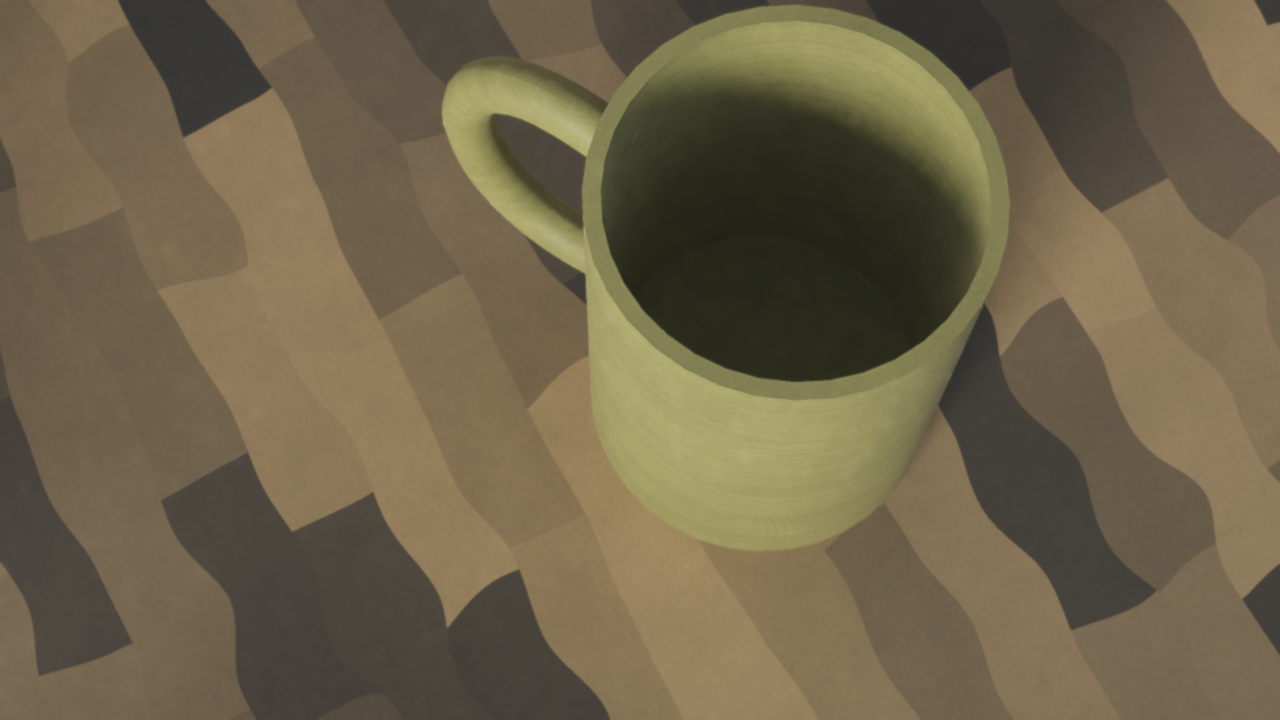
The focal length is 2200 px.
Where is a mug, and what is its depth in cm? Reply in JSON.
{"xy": [759, 257], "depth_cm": 45.4}
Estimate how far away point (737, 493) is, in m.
0.399
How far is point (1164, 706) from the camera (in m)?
0.429
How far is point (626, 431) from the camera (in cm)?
40.5
